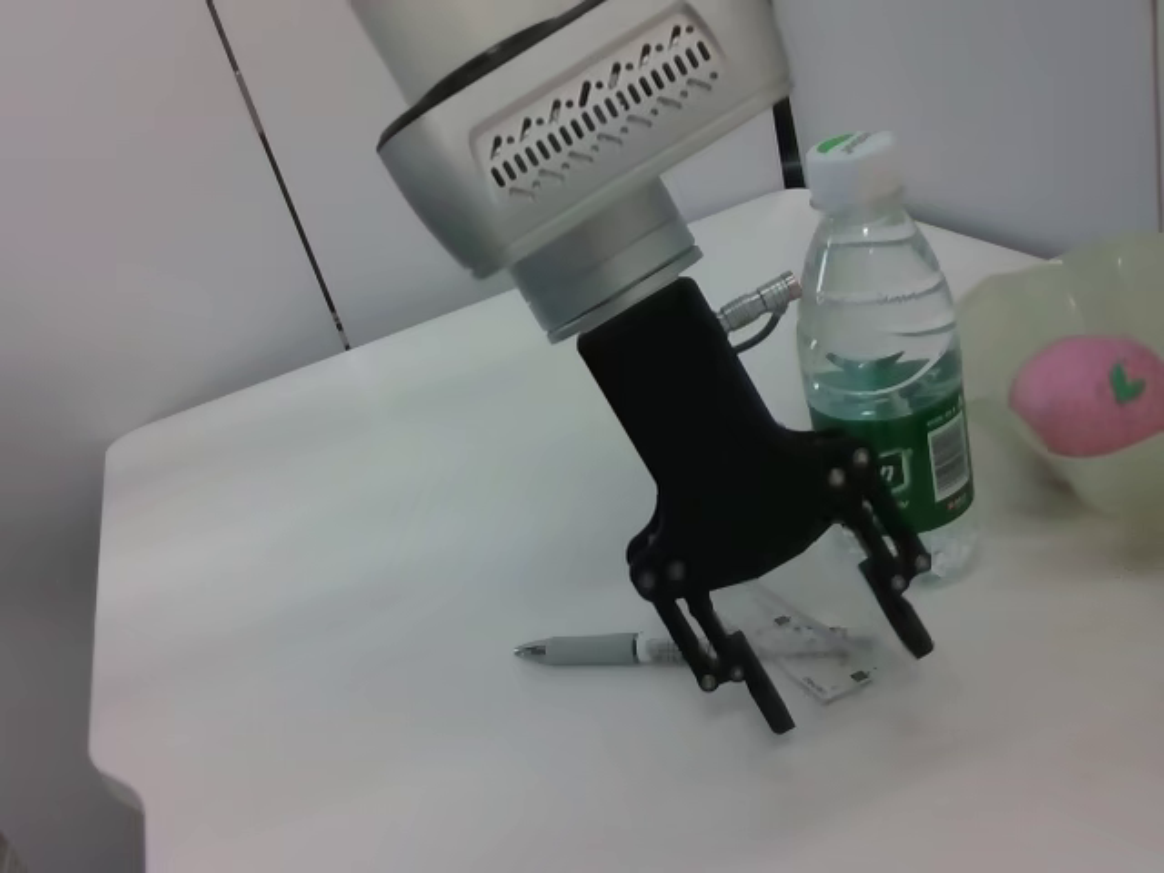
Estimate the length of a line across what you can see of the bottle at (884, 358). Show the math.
Real span ≈ 5.8 cm
Opposite edges: (800, 366), (959, 351)
Span in pixels = √((959 − 800)² + (366 − 351)²) = 160 px
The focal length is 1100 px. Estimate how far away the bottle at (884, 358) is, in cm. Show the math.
Distance = focal length × real span ÷ span in pixels = 1100 × 5.8 ÷ 160 = 39.9 cm
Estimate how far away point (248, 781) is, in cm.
45.0
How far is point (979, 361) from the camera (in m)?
0.535
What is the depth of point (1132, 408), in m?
0.448
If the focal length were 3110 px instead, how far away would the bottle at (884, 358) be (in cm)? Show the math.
Distance = focal length × real span ÷ span in pixels = 3110 × 5.8 ÷ 160 = 112.7 cm
